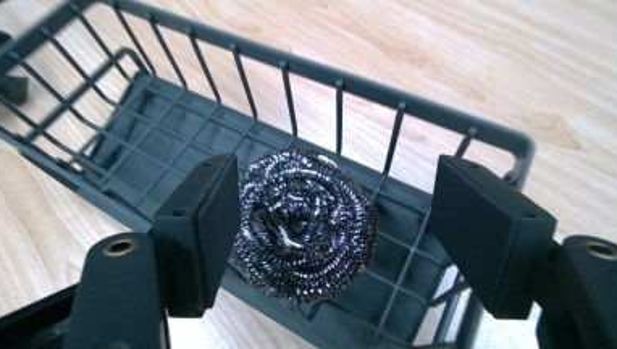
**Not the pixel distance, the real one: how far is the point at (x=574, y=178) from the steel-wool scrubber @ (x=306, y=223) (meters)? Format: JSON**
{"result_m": 0.19}

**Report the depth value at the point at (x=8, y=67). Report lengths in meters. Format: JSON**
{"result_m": 0.17}

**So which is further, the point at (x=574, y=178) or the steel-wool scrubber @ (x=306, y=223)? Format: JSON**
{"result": "point at (x=574, y=178)"}

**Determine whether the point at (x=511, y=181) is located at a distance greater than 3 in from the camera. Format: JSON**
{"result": true}

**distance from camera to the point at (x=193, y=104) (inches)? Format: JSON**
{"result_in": 9}

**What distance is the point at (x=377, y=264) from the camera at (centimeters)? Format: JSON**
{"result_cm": 18}

